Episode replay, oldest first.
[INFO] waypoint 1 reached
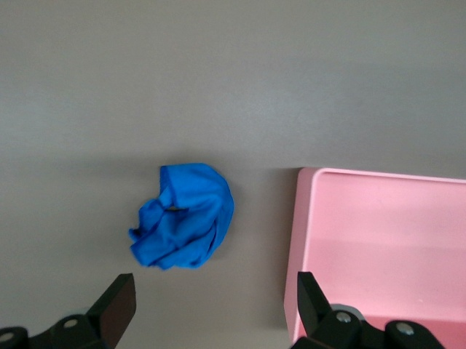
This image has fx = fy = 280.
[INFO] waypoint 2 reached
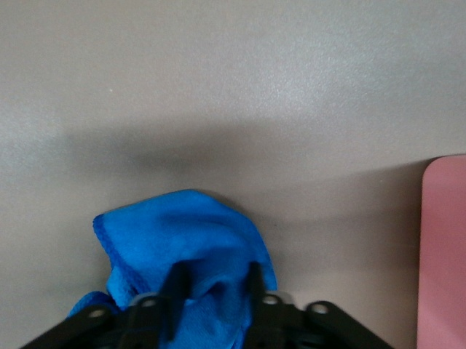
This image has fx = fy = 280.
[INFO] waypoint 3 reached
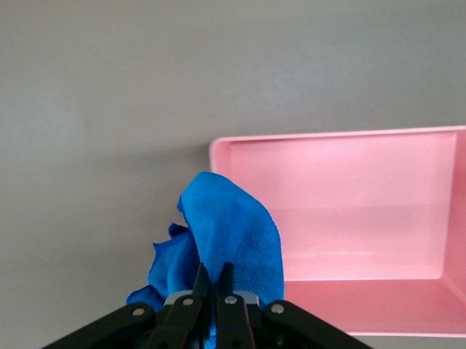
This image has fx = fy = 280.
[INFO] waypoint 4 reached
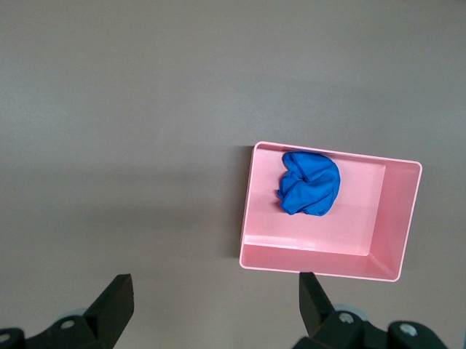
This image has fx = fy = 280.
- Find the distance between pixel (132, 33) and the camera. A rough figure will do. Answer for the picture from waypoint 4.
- roughly 0.56 m
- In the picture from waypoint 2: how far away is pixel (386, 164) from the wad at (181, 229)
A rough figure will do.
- roughly 0.12 m
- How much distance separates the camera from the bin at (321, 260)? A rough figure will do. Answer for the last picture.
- roughly 0.60 m
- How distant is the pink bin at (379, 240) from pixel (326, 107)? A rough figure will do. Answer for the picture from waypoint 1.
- roughly 0.21 m
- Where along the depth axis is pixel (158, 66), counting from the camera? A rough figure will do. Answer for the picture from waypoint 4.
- roughly 0.57 m
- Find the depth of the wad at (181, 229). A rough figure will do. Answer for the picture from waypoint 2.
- roughly 0.15 m
